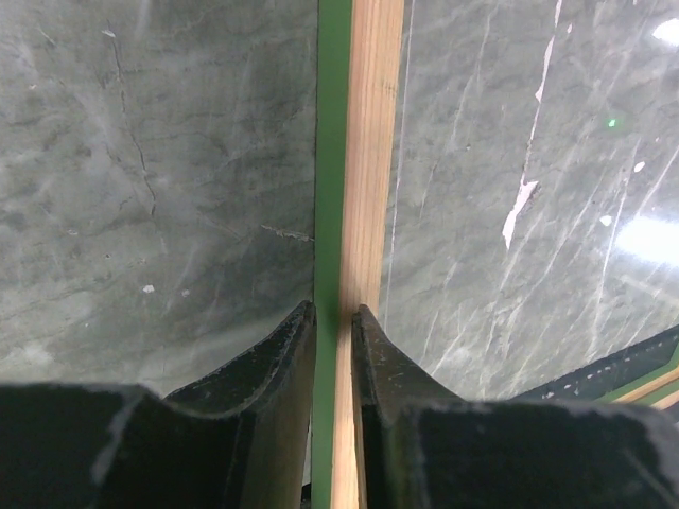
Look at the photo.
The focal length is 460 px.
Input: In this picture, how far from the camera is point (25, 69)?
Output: 10.3 cm
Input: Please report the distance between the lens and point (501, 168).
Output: 18.2 cm
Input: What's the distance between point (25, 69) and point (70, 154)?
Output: 2.0 cm
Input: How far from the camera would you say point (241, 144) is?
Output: 13.1 cm
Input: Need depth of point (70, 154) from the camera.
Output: 11.4 cm
